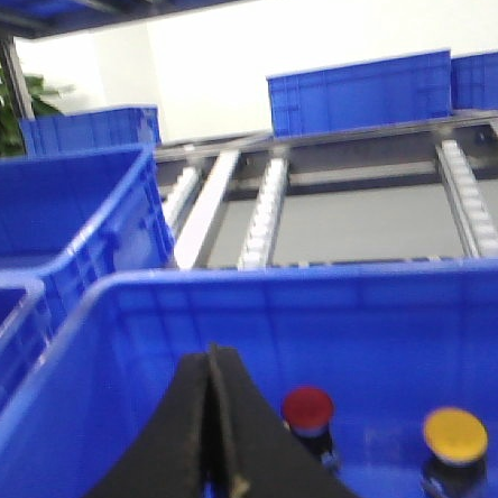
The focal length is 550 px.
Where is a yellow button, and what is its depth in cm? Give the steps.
Pixel: (454, 434)
Edges: (455, 408), (455, 464)
Span in pixels = 464 - 408 = 56 px
Actual span ~ 3.8 cm
Depth = focal length * actual span / span in pixels = 550 * 3.8 / 56 = 37.3 cm
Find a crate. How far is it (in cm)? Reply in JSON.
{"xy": [405, 89], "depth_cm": 133.6}
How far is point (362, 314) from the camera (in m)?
0.42
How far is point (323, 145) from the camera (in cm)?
105.4
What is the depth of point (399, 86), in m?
1.34
